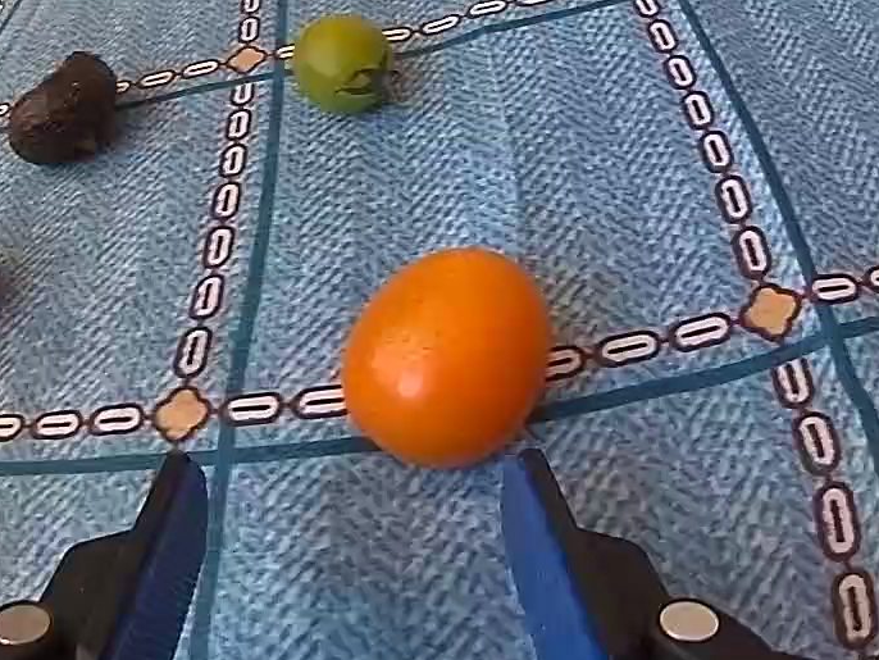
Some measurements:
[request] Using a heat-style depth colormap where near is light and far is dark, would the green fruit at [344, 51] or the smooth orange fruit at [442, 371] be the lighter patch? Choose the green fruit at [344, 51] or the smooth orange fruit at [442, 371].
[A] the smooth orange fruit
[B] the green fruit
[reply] A
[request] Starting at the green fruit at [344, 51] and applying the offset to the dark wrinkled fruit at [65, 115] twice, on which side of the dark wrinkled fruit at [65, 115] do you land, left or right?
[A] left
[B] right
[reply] A
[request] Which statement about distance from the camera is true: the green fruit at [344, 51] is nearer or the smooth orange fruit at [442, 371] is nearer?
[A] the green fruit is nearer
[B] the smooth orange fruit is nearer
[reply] B
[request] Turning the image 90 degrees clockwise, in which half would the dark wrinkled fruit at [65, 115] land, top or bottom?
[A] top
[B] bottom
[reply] A
